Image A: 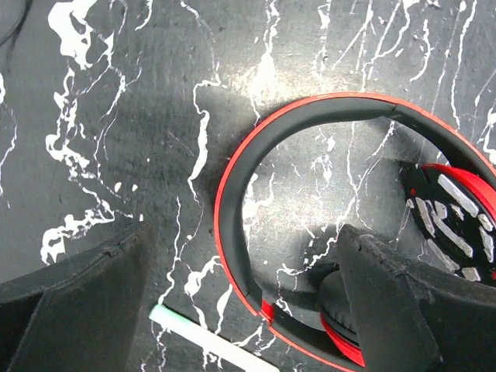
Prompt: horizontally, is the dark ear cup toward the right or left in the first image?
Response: Right.

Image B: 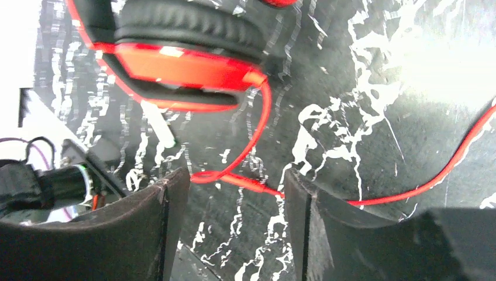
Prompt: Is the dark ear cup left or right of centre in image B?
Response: Left.

